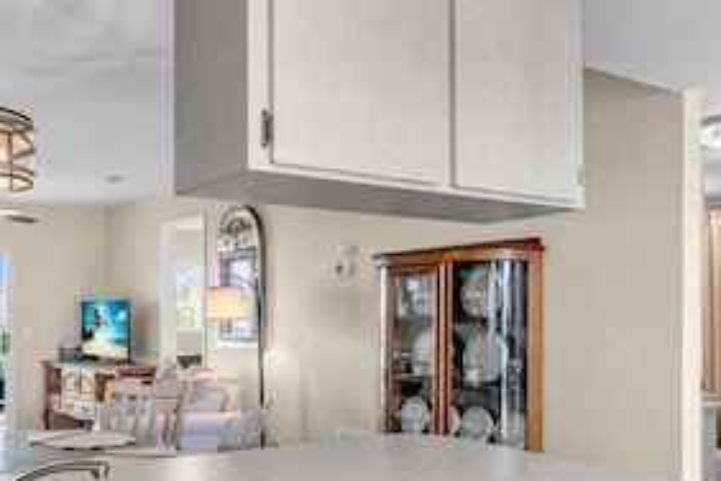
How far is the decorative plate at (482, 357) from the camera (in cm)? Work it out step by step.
Edges: (485, 332), (485, 384)
Real span: about 25.1 cm
Apparent span = 384 - 332 = 52 px
Focal length: about 750 px
Depth = focal length * real span / apparent span = 750 * 25.1 / 52 = 362.0 cm
